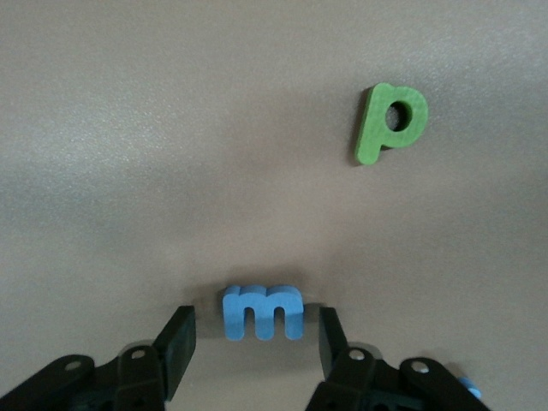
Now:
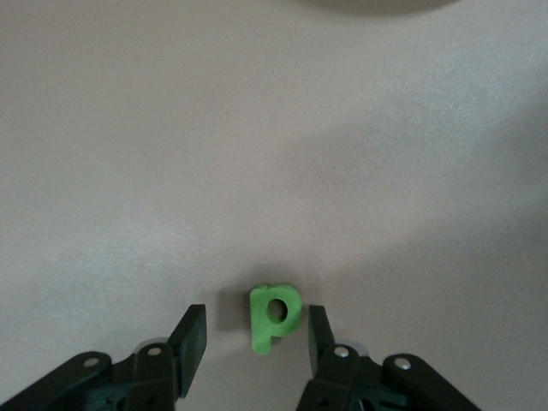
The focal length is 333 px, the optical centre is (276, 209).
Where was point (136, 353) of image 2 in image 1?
on the gripper
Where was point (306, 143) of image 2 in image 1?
out of view
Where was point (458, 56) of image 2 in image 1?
out of view
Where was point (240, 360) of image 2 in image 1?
[332, 170]
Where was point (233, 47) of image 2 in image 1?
out of view
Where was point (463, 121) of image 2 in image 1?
out of view
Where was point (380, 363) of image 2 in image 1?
on the gripper
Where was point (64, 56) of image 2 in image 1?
out of view
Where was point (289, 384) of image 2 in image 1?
[379, 209]
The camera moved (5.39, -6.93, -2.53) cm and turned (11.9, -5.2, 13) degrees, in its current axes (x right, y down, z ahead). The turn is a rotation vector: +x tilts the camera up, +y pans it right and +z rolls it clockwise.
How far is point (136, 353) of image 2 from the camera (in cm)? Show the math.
Match in image 1: it moves with the camera, so can't triangulate
Depth ~ 11.5 cm
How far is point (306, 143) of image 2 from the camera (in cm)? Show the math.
Match in image 1: out of view, so can't triangulate
Depth ~ 16.1 cm
